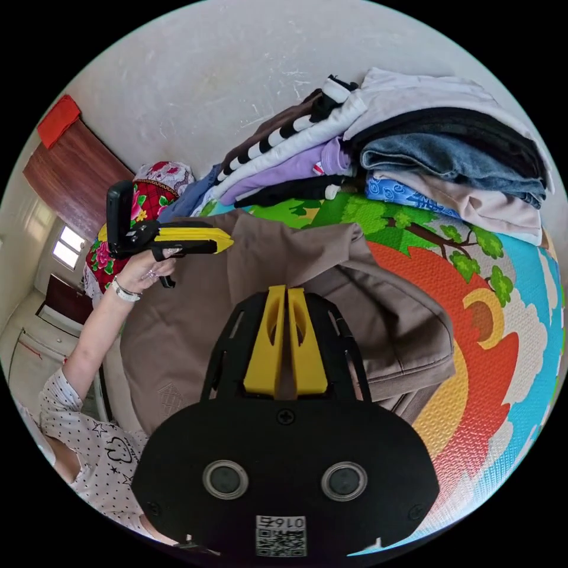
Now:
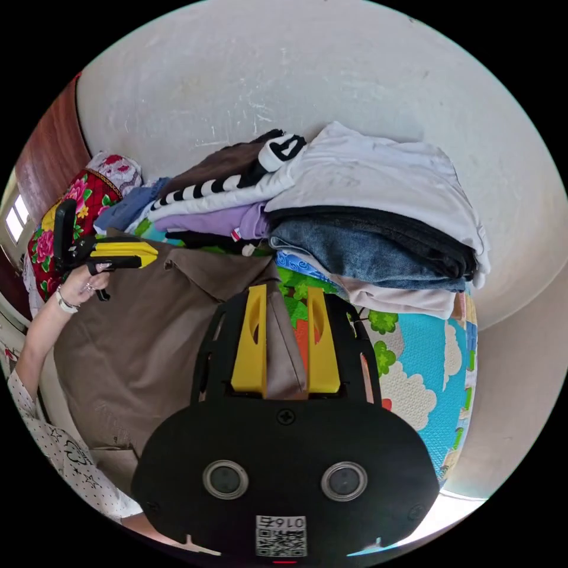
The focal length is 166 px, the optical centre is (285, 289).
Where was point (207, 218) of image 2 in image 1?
[280, 167]
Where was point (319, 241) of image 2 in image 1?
[415, 146]
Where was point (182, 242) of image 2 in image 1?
[254, 206]
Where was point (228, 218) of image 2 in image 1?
[305, 157]
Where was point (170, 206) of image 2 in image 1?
[236, 172]
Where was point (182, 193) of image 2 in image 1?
[247, 154]
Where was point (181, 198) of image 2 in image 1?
[247, 159]
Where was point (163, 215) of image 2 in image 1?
[229, 185]
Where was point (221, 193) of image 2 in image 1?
[292, 136]
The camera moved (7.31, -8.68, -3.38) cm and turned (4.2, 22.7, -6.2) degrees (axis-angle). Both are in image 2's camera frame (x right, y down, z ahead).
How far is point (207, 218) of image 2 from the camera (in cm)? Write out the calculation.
Match in image 1: (280, 167)
Lens distortion: too large to triangulate
Estimated depth ≈ 33.2 cm
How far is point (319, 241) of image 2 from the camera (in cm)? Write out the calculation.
Match in image 1: (415, 146)
Lens distortion: too large to triangulate
Estimated depth ≈ 23.0 cm
